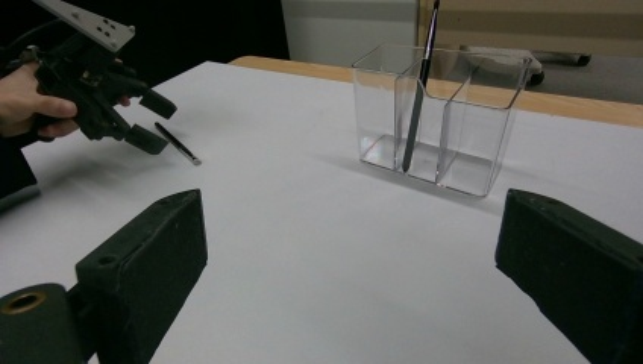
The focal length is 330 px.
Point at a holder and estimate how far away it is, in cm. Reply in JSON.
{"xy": [476, 82], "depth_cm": 28.2}
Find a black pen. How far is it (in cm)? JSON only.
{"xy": [425, 67], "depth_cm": 28.7}
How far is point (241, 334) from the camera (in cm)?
21.6
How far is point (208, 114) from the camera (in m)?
0.483
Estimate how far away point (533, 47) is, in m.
1.232
